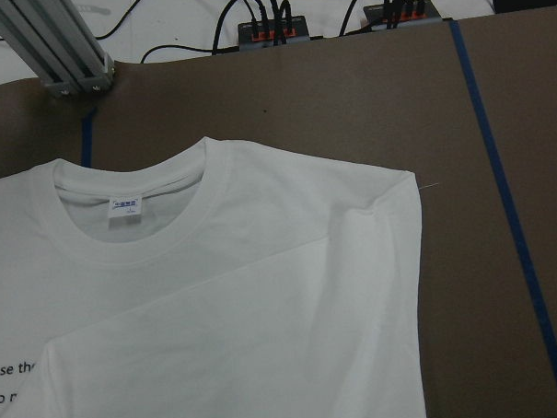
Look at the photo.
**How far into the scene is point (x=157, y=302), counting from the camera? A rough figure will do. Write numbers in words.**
thirty-eight centimetres

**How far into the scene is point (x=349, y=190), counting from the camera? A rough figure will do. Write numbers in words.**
forty centimetres

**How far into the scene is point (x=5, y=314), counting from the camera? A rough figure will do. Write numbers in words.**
thirty-eight centimetres

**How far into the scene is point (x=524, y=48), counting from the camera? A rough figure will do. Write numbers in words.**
forty-five centimetres

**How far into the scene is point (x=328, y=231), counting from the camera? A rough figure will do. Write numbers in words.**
thirty-nine centimetres

